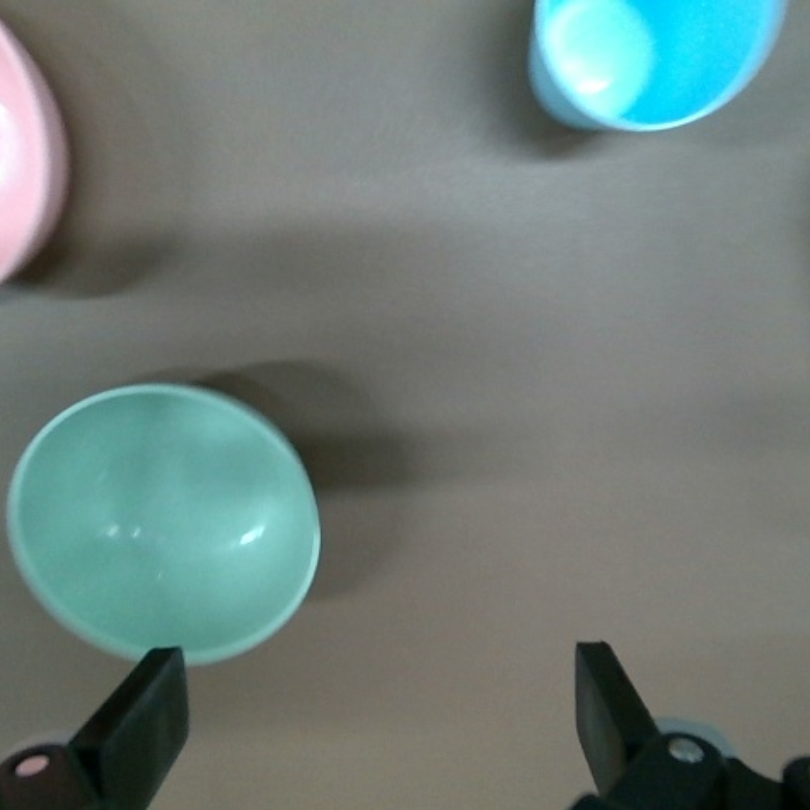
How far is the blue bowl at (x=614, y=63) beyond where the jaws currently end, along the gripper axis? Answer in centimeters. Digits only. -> 14.8
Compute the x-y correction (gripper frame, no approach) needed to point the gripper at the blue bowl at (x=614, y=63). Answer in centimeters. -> right 9.5, then up 19.8
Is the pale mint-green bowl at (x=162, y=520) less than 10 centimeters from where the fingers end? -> no
